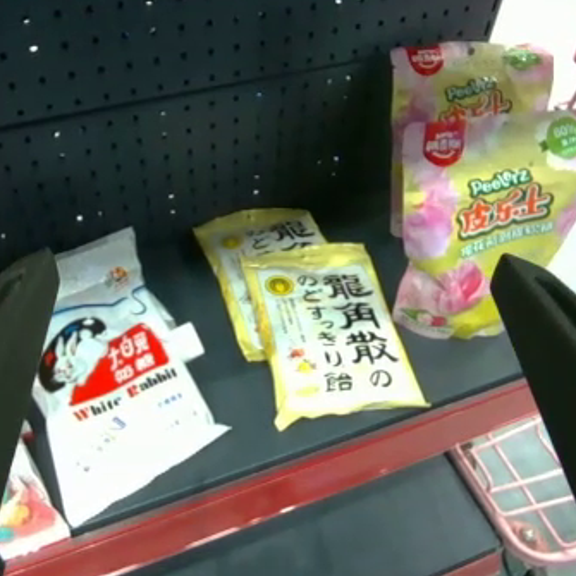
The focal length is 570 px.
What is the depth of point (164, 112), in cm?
51.4
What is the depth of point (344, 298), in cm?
53.2
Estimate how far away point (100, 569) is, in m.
0.421
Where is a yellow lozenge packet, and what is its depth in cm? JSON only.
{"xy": [343, 372], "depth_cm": 47.7}
